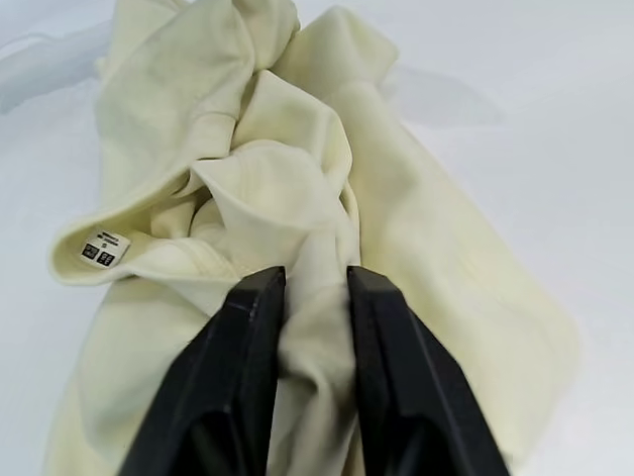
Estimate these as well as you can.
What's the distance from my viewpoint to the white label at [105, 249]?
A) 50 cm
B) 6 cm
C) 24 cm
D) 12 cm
D)
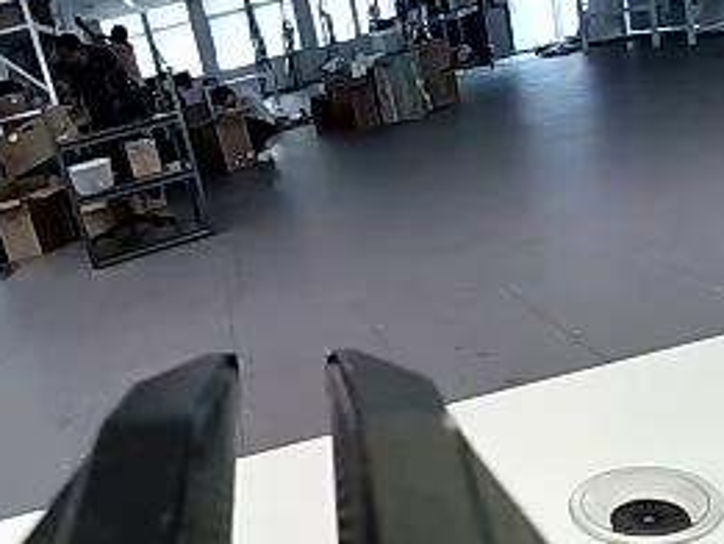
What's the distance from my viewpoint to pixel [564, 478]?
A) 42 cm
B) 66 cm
A)
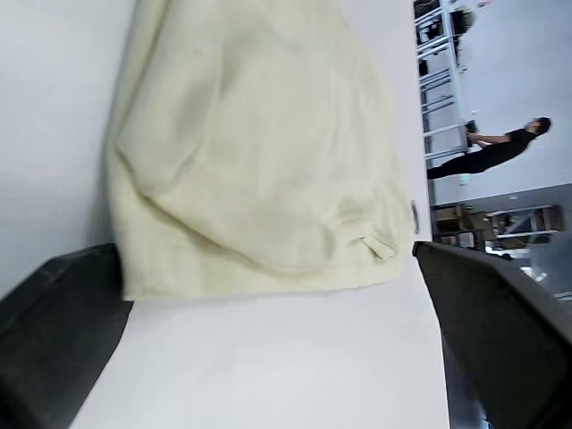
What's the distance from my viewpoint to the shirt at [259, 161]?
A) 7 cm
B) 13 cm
B)
